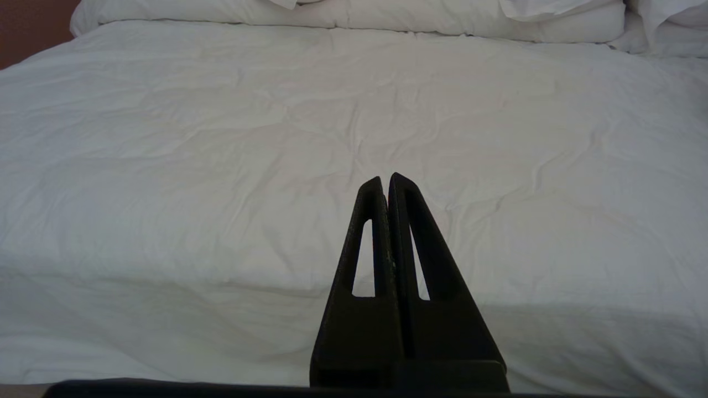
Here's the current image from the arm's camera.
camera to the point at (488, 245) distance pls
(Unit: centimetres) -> 47.3
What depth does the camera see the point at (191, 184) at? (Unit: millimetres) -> 521
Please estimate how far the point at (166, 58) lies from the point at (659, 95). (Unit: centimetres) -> 120.7
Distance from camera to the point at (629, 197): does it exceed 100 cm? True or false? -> False.
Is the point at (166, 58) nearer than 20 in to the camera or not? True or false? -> False.
